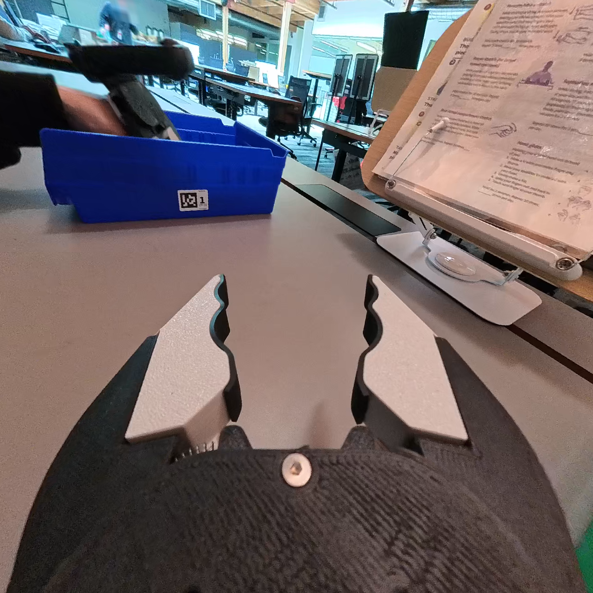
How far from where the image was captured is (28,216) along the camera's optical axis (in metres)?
0.30

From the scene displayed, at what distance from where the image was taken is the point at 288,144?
476.8 cm

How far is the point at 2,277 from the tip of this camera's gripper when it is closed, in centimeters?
27.2

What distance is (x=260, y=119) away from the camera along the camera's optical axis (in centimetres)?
351.3

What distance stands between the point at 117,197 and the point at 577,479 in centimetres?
50.9

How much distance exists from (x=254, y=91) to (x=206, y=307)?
3674 millimetres

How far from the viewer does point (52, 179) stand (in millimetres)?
262

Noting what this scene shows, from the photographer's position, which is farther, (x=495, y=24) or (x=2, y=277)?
(x=495, y=24)

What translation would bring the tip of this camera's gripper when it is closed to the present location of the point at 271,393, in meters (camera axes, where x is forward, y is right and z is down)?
(0.035, -0.019, 0.087)

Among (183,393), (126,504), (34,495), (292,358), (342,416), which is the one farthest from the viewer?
(292,358)

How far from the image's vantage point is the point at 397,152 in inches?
13.04

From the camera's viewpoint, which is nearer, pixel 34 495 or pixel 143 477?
pixel 143 477

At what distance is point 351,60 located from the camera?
234.3 cm

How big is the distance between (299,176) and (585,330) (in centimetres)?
62.0

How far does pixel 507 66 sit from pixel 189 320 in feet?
1.36

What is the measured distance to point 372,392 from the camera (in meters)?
0.07

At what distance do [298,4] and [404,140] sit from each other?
7.34 m

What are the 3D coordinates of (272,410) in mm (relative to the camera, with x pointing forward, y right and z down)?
(178, -17, 82)

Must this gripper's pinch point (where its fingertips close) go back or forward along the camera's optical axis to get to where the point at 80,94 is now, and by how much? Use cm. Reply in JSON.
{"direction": "forward", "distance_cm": 13.1}

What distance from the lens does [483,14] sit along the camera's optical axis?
29.0 centimetres

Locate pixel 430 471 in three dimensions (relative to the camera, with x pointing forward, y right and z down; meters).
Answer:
(0.050, 0.027, 0.035)

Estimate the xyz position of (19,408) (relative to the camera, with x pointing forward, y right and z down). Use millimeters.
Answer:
(150, -167, 68)

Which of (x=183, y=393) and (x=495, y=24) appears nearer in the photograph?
(x=183, y=393)

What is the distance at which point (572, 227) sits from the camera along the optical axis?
226 mm

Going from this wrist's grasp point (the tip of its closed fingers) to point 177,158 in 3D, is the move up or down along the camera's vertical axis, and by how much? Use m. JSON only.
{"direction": "up", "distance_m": 0.155}

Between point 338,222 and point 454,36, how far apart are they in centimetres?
26.9

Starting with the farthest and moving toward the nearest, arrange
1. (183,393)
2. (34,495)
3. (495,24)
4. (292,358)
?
(495,24) > (292,358) > (34,495) > (183,393)
